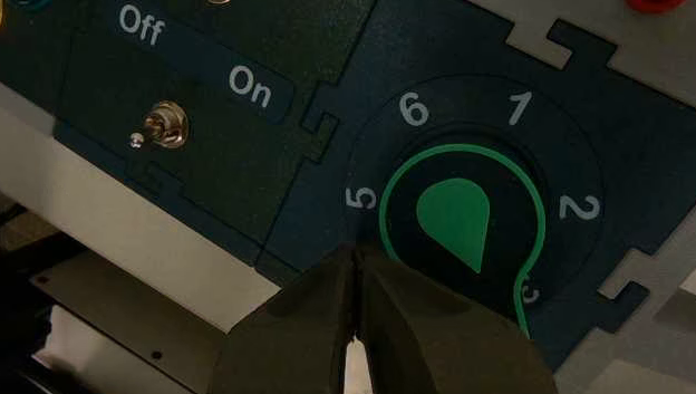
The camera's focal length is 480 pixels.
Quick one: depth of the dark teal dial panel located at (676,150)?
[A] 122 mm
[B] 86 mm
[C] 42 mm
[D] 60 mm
[A] 122 mm
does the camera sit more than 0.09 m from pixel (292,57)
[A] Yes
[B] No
[A] Yes
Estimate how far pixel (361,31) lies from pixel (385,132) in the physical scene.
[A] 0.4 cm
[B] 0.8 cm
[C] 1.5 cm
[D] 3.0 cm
[D] 3.0 cm
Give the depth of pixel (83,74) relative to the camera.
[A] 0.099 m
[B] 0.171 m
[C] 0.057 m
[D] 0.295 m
[B] 0.171 m
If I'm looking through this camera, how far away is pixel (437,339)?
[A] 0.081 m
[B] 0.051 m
[A] 0.081 m
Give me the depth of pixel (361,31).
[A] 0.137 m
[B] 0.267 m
[A] 0.137 m
